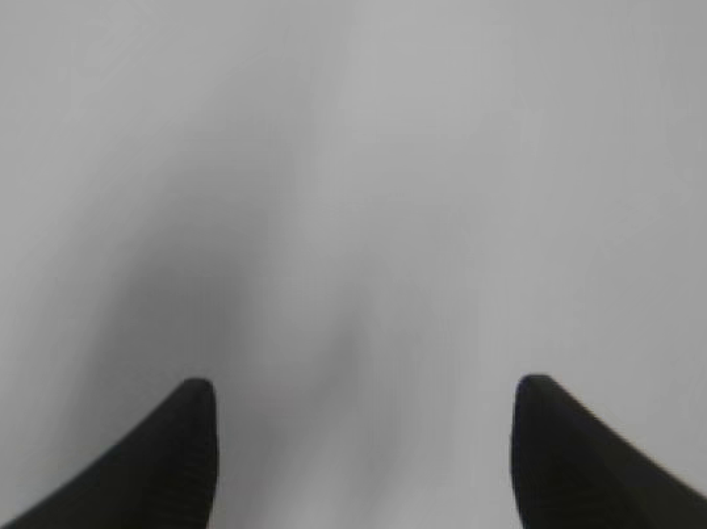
Please report the distance between the lens and point (200,267). Give it in inches. about 10.0in
Pick the nearer of point (578,9) and point (176,338). point (176,338)
Checking: how far is point (47,420) from my camera right now, in inches? about 9.0in
Point (199,242) is how far from the camera, in inches? about 10.1in
How far does point (568,1) lie from the point of view of this shot, in inches? about 13.4in
